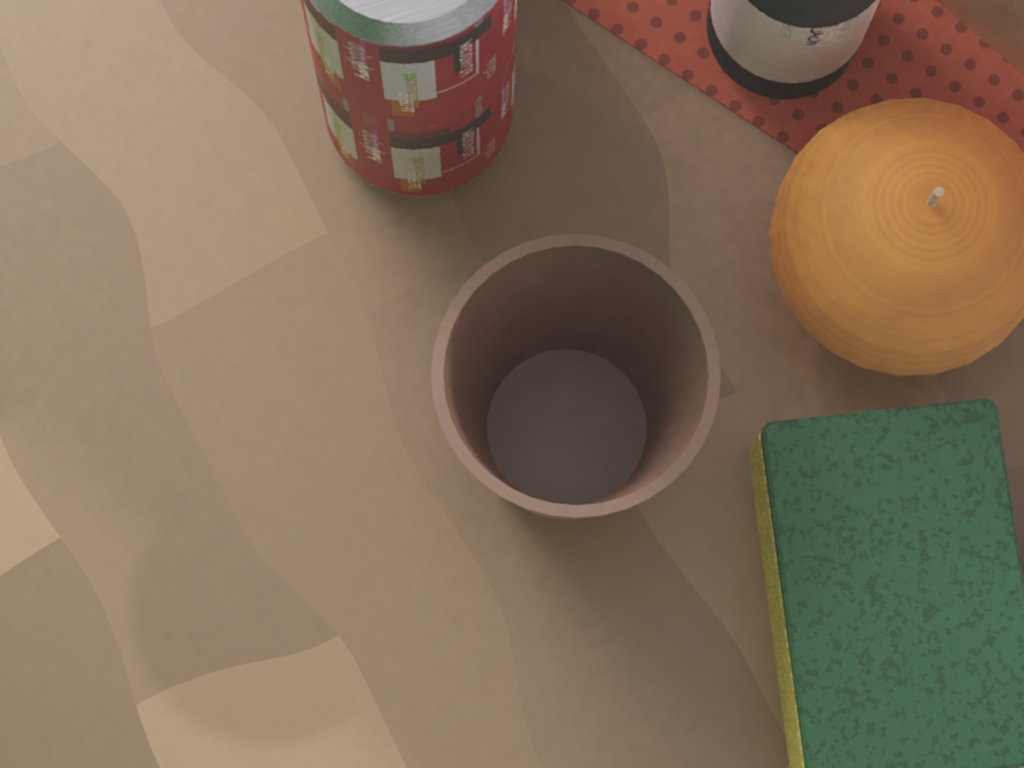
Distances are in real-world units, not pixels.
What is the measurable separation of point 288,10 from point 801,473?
200 mm

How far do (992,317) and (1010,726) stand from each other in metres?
0.104

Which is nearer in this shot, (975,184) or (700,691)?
(975,184)

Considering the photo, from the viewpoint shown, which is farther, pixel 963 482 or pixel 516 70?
pixel 516 70

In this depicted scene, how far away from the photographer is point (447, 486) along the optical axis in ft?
2.231

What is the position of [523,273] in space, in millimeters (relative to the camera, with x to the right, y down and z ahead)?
(3, -28, 626)

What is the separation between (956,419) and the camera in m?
0.648

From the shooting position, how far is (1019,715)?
0.632 m

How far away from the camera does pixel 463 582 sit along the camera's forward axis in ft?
2.214

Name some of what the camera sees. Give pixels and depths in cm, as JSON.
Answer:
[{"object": "cup", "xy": [575, 376], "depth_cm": 68.3}]

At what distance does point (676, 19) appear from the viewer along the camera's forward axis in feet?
2.318

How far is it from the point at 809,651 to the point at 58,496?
0.683 ft

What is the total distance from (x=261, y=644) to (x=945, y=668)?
182 millimetres

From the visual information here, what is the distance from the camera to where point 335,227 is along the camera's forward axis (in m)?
0.694

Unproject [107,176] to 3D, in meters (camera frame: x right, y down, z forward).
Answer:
(-0.114, -0.058, 0.697)

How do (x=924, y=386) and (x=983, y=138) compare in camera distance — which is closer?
(x=983, y=138)

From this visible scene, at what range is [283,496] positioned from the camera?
67.9 centimetres

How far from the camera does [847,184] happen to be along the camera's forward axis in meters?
0.632
